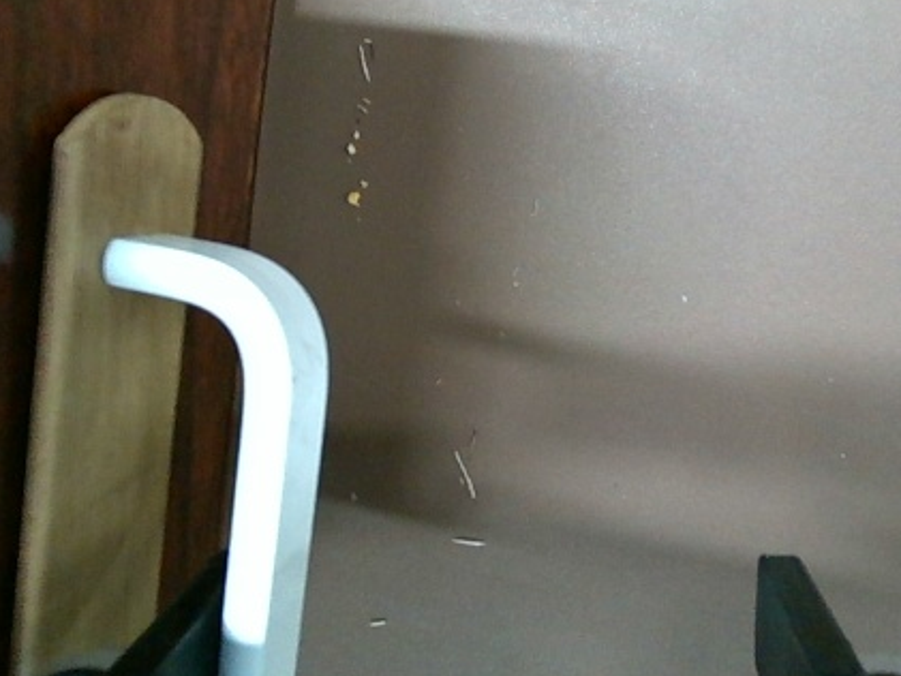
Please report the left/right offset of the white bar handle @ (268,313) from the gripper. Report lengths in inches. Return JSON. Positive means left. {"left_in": 1.3}
